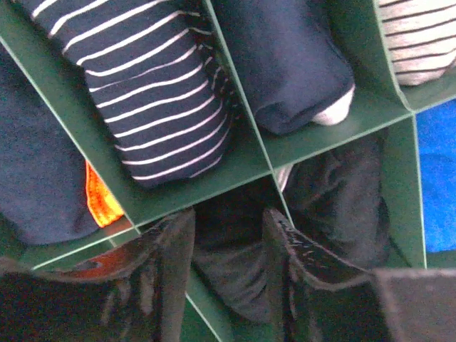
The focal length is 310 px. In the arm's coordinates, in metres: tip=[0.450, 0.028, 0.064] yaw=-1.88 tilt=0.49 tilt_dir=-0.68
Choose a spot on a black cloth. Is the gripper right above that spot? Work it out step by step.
Black cloth: pixel (6, 145)
Spot straight below the gripper: (227, 209)
Gap right in the picture ≈ -0.078 m
Gap up in the picture ≈ 0.043 m
Picture right, in the arm's axes = (cos(yaw), sin(yaw)) = (cos(-1.88), sin(-1.88)) = (-0.304, -0.953)
Picture up, in the arm's axes = (-sin(yaw), cos(yaw)) = (0.953, -0.304)
Move = gap right × picture right + gap up × picture up = -0.078 × (-0.304, -0.953) + 0.043 × (0.953, -0.304) = (0.065, 0.061) m
New position = tip + move = (0.450, 0.028) + (0.065, 0.061) = (0.515, 0.089) m
Length of the move = √(0.065² + 0.061²) = 0.089 m
Lined up (within 0.02 m)? 0.089 ≥ 0.02, so no
